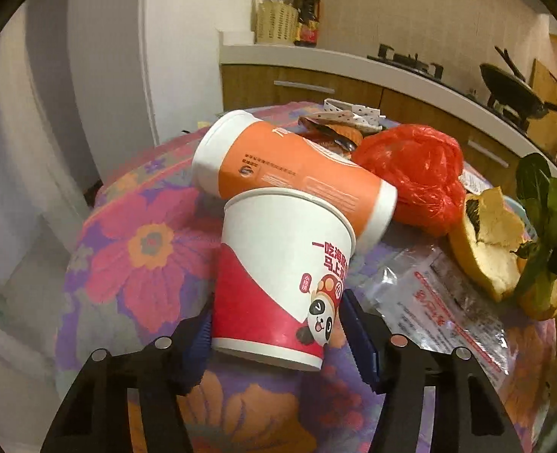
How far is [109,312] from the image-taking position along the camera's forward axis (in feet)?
0.38

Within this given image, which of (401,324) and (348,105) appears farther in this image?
(348,105)

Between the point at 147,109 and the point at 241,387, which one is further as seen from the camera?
the point at 147,109

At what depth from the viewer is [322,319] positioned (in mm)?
87

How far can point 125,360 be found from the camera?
60mm

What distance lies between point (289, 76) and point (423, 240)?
0.47 metres

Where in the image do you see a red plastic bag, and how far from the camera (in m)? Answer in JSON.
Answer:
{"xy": [415, 173], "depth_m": 0.127}

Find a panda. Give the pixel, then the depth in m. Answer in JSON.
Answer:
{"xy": [279, 260], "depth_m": 0.090}

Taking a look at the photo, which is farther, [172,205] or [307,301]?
[172,205]

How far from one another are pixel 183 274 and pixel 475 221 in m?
0.27

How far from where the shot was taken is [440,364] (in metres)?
0.06

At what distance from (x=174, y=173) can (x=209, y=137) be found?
119mm

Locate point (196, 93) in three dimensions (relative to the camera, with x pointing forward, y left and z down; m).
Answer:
(0.443, 0.186, -0.302)

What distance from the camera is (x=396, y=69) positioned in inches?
13.92

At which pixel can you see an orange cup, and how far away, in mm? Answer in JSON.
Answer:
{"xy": [294, 170], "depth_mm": 118}

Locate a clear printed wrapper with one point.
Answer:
(442,295)

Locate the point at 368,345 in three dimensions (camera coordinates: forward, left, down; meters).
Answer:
(0.072, -0.033, 0.043)

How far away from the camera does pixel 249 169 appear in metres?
0.12

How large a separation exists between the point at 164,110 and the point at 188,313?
408 mm

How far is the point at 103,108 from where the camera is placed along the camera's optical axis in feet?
1.20

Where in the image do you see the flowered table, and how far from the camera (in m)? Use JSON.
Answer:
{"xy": [142, 249], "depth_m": 0.151}

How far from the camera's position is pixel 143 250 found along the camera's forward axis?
0.15m
